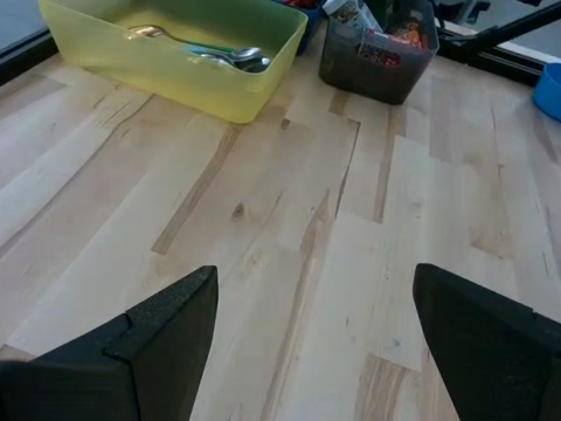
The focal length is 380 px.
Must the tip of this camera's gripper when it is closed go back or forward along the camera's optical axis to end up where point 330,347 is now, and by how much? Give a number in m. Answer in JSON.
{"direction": "forward", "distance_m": 0.158}

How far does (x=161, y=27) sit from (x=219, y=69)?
220mm

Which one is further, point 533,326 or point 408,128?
point 408,128

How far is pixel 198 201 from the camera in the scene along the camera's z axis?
0.332m

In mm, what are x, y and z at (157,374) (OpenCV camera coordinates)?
(-22, 29, 67)

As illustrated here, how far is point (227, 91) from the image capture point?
1.260ft

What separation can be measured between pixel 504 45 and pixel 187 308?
785 mm

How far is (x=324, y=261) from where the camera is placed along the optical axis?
0.315 meters

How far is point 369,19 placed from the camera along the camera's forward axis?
1.620 feet

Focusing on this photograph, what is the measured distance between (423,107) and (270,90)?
0.224 metres

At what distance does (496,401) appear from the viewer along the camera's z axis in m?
0.072

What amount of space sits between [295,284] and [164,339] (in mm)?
231

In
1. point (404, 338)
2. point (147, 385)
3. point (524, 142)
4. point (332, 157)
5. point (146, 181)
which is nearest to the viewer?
point (147, 385)

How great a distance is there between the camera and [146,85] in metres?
0.414

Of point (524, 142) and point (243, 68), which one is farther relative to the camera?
point (524, 142)

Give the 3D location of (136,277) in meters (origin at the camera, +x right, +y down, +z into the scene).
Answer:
(-0.105, 0.049, 0.274)

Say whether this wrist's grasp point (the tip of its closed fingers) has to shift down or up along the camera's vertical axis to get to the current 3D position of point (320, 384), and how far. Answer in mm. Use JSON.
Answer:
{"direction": "down", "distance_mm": 95}

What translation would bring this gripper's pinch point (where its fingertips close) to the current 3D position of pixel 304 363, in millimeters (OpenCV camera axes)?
(5, 84, 147)

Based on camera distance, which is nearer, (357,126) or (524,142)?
(357,126)

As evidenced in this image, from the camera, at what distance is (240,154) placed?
38.1 centimetres

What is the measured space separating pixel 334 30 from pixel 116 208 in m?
0.336

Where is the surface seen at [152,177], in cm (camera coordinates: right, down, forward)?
(-11.5, -3.0, 34.0)

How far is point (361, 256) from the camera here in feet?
1.069

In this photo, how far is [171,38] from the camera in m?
0.511

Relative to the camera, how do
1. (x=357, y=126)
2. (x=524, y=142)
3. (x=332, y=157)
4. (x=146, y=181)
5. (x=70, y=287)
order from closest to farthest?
(x=70, y=287), (x=146, y=181), (x=332, y=157), (x=357, y=126), (x=524, y=142)

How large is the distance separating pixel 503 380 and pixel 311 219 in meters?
0.275

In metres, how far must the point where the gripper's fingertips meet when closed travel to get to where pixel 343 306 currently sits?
0.192
